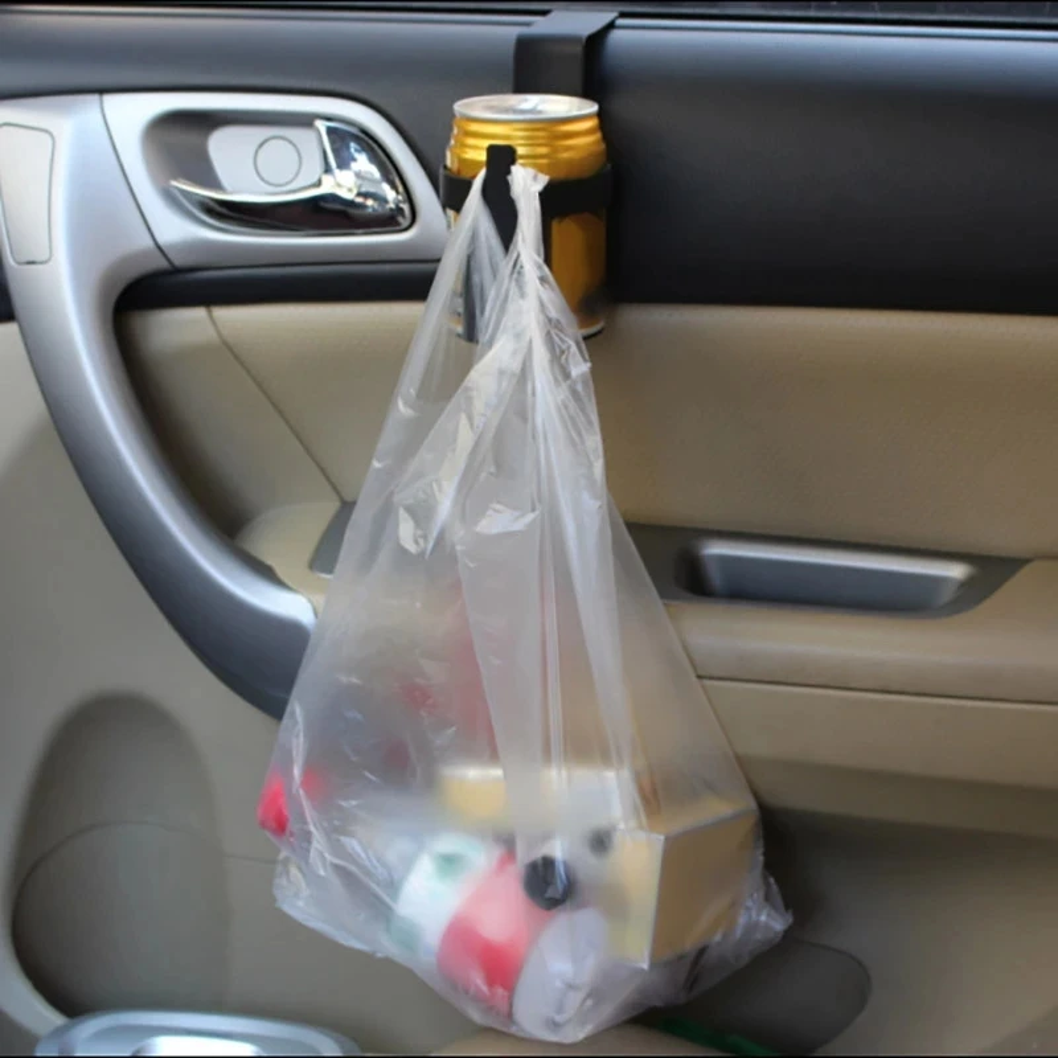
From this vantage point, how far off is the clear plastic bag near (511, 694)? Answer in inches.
33.8in
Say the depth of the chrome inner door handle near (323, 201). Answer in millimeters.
926mm
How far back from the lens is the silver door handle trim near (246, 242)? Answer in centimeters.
93.6cm
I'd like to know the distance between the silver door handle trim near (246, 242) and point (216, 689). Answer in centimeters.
22.4cm
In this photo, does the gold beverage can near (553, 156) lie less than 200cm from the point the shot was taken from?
Yes
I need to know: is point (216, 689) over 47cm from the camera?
Yes
